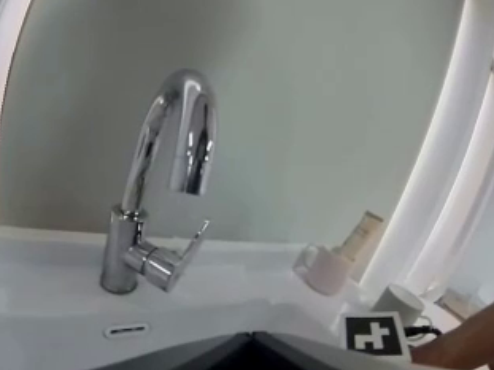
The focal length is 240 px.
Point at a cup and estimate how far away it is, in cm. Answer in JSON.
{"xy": [326, 272], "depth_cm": 48.4}
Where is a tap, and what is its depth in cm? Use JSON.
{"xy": [129, 258], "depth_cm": 25.6}
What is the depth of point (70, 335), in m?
0.213
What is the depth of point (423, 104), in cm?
92.6
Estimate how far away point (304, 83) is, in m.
0.548
